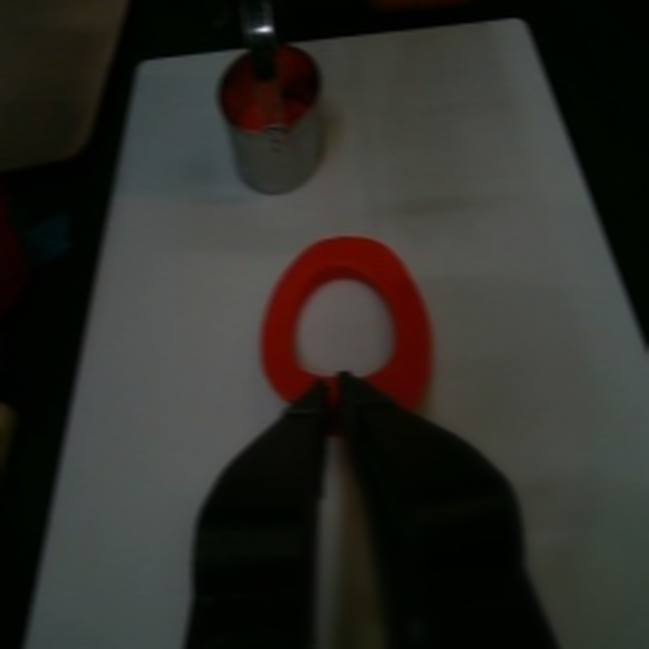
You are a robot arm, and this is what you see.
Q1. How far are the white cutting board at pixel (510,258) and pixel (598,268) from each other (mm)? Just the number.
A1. 37

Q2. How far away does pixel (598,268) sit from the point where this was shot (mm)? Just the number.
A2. 174

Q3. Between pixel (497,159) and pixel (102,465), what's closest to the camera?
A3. pixel (102,465)

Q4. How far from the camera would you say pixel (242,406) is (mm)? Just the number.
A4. 161

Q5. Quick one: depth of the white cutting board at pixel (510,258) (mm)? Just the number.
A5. 178

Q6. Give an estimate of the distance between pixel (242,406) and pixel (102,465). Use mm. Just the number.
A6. 57

